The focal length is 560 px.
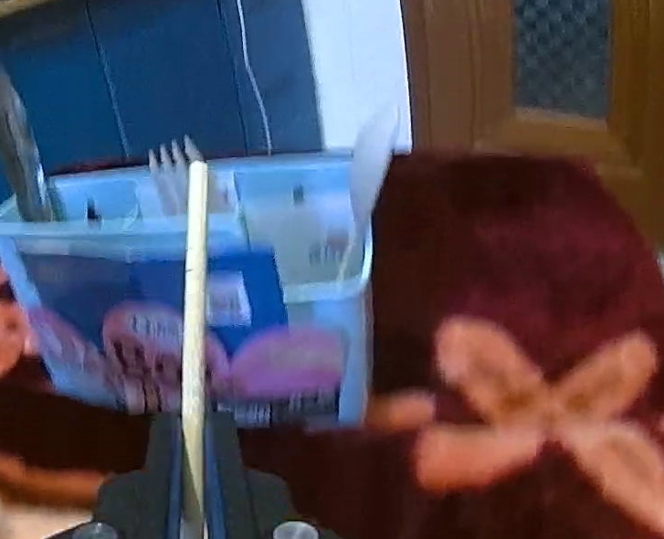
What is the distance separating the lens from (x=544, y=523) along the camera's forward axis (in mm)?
216

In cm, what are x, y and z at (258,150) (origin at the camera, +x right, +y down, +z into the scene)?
(-18.0, -30.1, 138.6)

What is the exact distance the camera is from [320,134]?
1693mm

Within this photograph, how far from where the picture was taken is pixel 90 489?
0.237 meters

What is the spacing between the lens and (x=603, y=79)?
4.066 feet

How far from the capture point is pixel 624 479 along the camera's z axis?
0.228 m

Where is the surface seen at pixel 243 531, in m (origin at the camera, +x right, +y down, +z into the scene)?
(-0.012, 0.041, 0.081)

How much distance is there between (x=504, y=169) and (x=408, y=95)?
1102mm

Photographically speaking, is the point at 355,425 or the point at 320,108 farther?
the point at 320,108

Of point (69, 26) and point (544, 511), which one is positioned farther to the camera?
point (69, 26)

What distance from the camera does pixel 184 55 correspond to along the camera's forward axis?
3.544 ft

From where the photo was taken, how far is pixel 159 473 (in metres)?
0.093

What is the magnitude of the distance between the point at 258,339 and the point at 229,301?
0.023 metres

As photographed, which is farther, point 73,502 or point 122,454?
point 122,454

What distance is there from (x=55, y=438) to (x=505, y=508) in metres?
0.231

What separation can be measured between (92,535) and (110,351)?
0.635 ft

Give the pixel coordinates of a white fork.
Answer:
[173, 178]

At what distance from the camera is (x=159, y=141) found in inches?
42.06
